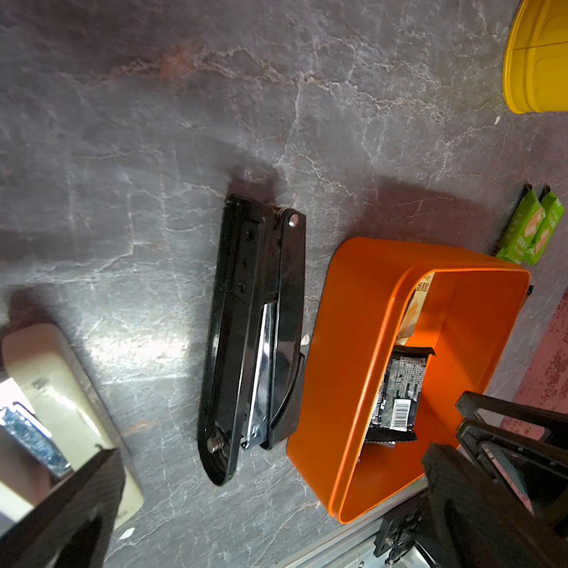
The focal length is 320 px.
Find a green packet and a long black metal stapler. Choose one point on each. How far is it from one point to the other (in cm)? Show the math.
Green packet: pixel (551, 204), depth ~ 36.4 cm
Long black metal stapler: pixel (264, 282), depth ~ 15.1 cm
Difference across the image ~ 33.1 cm
Depth difference = 36.4 - 15.1 = 21.3 cm
Distance = sqrt(difference across the image**2 + depth difference**2) = sqrt(33.1**2 + 21.3**2) = 39.4 cm
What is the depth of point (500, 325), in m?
0.29
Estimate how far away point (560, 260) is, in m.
0.50
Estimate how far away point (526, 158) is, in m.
0.32
